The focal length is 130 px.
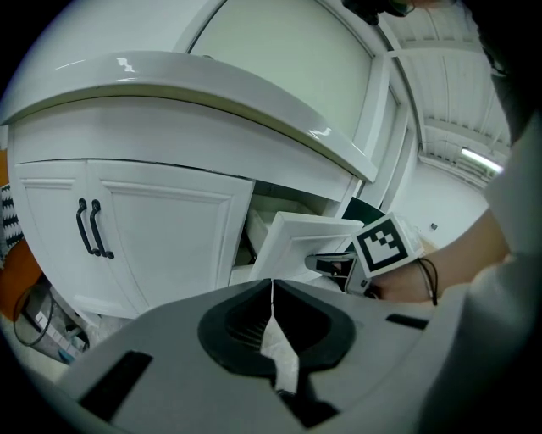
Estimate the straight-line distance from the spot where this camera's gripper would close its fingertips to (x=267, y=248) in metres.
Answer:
0.08

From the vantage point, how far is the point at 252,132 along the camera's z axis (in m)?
0.18

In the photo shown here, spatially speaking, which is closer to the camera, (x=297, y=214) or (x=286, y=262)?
(x=297, y=214)

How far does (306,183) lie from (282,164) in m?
0.08

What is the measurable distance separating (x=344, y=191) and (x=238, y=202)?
31.7 centimetres

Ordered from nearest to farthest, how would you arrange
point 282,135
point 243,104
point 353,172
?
point 243,104 → point 282,135 → point 353,172

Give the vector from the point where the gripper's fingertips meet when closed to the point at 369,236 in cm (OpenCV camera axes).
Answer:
(12.2, -2.9, 3.3)

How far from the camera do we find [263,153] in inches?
8.23

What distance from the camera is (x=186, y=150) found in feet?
0.51

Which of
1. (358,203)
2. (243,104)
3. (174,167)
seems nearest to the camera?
(243,104)

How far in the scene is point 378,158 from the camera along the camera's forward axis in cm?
148.4

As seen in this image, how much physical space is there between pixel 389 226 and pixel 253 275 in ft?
0.73

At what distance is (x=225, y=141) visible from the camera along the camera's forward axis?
17.3cm

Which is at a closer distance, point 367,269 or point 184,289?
point 367,269

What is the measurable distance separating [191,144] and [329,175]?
0.30 meters

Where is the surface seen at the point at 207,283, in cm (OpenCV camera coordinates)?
(-17.1, 17.8, 30.1)

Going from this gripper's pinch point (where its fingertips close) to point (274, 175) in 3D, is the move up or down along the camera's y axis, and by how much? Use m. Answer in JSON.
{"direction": "up", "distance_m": 0.134}

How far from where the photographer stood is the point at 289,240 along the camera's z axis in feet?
0.62

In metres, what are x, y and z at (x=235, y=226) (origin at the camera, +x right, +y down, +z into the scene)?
(-0.073, 0.019, 0.255)

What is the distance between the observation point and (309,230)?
196 mm

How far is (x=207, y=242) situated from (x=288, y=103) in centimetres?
28.1

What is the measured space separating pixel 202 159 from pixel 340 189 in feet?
1.16

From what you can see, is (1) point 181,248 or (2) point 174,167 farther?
(1) point 181,248

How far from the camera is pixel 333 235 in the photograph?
0.819ft

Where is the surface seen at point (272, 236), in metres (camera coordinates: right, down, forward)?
(0.002, 0.027, 0.176)

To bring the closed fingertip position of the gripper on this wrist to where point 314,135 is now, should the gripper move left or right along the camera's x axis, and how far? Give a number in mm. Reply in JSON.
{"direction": "right", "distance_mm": 66}

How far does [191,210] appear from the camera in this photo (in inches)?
7.94
